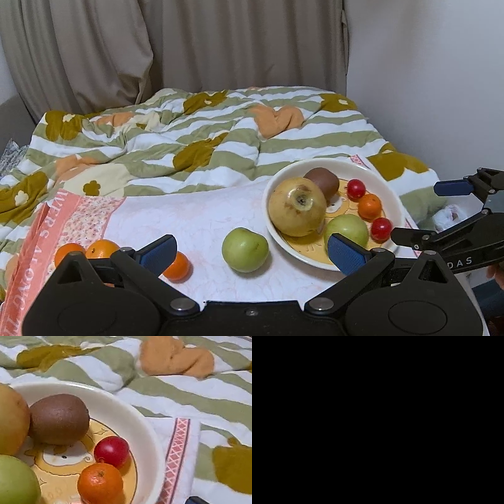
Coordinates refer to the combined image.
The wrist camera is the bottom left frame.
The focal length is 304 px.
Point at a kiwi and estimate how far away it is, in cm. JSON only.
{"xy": [59, 420], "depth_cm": 27.1}
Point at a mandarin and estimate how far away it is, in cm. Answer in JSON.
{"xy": [100, 487], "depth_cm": 22.6}
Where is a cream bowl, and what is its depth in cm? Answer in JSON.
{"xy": [147, 438], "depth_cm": 27.2}
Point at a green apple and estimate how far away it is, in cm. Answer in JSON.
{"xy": [4, 489], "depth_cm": 19.6}
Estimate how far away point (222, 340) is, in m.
0.972
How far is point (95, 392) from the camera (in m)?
0.315
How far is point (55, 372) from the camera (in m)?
0.661
